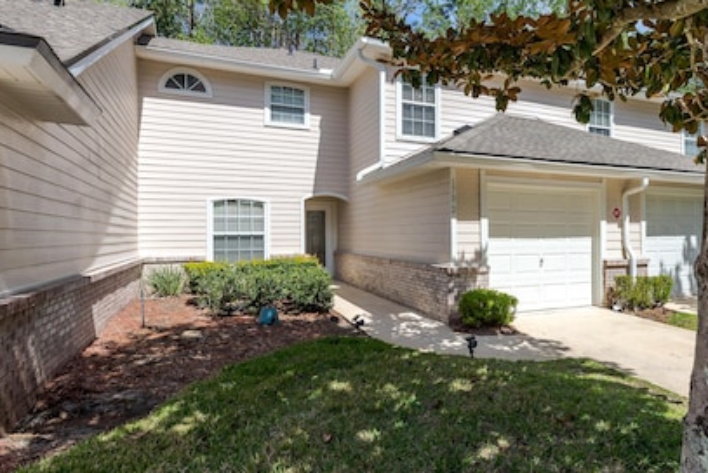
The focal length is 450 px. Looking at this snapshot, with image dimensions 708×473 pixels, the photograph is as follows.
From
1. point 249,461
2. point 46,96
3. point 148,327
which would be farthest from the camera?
point 148,327

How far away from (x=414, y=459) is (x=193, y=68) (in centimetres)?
1122

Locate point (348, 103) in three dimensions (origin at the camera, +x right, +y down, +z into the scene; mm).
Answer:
(-34, -3688, 12578)

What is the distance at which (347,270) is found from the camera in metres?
12.9

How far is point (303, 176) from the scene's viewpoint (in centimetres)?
1251

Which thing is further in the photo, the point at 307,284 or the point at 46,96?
the point at 307,284

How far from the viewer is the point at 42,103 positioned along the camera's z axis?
15.7ft

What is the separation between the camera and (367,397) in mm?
3954

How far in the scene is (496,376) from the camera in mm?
4340

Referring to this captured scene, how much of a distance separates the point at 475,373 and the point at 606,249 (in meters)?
5.47

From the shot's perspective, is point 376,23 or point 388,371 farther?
point 388,371

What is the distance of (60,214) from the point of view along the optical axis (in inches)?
243

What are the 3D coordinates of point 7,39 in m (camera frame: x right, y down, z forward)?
(-2.39, -1.40, 3.62)

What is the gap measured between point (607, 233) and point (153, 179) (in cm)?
1033

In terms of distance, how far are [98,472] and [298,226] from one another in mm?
9441

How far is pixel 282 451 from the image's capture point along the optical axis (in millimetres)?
3155

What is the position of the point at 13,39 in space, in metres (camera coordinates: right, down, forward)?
(-2.37, -1.41, 3.64)

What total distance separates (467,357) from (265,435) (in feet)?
9.19

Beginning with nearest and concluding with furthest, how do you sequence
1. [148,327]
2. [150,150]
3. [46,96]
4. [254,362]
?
[46,96] → [254,362] → [148,327] → [150,150]

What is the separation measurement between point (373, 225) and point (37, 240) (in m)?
6.81

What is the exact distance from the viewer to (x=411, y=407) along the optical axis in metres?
3.67

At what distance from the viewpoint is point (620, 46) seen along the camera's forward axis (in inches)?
106

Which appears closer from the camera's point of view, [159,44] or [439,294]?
[439,294]
